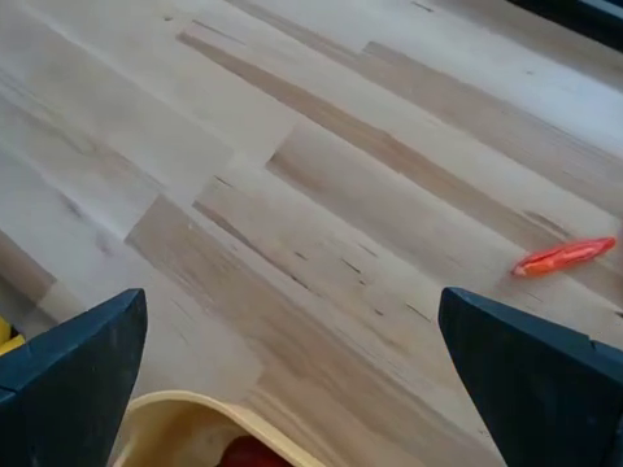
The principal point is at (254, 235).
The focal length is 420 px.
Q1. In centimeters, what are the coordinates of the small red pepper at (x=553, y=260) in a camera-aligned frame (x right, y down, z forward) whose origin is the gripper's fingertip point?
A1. [14.6, -0.5, 11.6]

